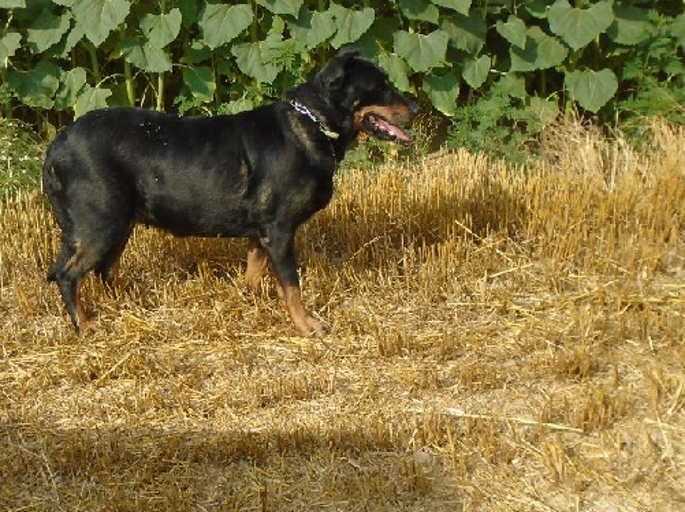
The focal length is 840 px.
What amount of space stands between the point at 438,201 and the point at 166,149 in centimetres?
216

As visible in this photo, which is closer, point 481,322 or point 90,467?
point 90,467

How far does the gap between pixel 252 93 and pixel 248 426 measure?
11.9 ft

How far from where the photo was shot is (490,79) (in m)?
7.48

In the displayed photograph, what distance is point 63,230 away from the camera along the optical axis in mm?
4368

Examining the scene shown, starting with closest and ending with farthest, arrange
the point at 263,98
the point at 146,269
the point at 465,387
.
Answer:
1. the point at 465,387
2. the point at 146,269
3. the point at 263,98

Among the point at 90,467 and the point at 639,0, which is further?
the point at 639,0

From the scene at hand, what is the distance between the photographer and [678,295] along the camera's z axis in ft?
16.3

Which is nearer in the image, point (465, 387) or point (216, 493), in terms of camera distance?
point (216, 493)

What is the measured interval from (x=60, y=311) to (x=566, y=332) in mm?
2799

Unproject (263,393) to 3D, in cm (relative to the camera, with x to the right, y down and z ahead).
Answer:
(-37, 64, 392)

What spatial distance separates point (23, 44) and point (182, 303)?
3.19m

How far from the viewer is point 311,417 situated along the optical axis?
3772 mm

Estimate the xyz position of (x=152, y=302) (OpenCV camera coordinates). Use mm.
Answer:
(-1118, 274, 4859)

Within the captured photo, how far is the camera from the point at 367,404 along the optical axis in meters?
3.90

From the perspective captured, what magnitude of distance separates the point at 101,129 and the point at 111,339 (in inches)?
44.2

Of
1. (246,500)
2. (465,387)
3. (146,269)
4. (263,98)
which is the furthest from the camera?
(263,98)

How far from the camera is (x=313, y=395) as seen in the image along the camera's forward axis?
399cm

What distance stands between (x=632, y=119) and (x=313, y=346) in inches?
171

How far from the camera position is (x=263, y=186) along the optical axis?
4.36 meters

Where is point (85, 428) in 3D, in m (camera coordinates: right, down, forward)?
(-1.13, 0.76, 3.63)

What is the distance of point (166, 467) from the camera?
3399 millimetres

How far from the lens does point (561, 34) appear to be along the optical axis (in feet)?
23.2
